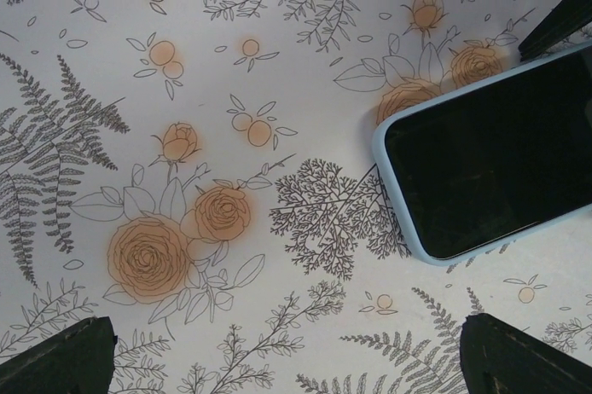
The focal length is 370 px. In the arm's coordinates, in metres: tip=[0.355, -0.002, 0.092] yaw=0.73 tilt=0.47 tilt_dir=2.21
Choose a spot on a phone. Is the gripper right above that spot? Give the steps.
Phone: pixel (509, 153)
Going straight down, the gripper lands at: (277, 280)
Error right in the picture ≈ 0.112 m
Error up in the picture ≈ 0.059 m
Picture right, in the arm's axes = (cos(yaw), sin(yaw)) = (cos(0.73), sin(0.73)) = (0.745, 0.667)
Picture up, in the arm's axes = (-sin(yaw), cos(yaw)) = (-0.667, 0.745)
Move = error right × picture right + error up × picture up = 0.112 × (0.745, 0.667) + 0.059 × (-0.667, 0.745) = (0.044, 0.119) m
Target = tip + move = (0.355, -0.002) + (0.044, 0.119) = (0.399, 0.117) m
Distance to move = √(0.044² + 0.119²) = 0.127 m
Lined up (within 0.02 m)? 0.127 ≥ 0.02, so no
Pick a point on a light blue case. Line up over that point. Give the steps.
Light blue case: pixel (414, 243)
Going straight down, the gripper lands at: (277, 280)
Error right in the picture ≈ 0.066 m
Error up in the picture ≈ 0.018 m
Picture right, in the arm's axes = (cos(yaw), sin(yaw)) = (cos(0.73), sin(0.73)) = (0.745, 0.667)
Picture up, in the arm's axes = (-sin(yaw), cos(yaw)) = (-0.667, 0.745)
Move = error right × picture right + error up × picture up = 0.066 × (0.745, 0.667) + 0.018 × (-0.667, 0.745) = (0.037, 0.057) m
Target = tip + move = (0.355, -0.002) + (0.037, 0.057) = (0.392, 0.055) m
Distance to move = √(0.037² + 0.057²) = 0.068 m
Lined up before the move (within 0.02 m)? 0.068 ≥ 0.02, so no
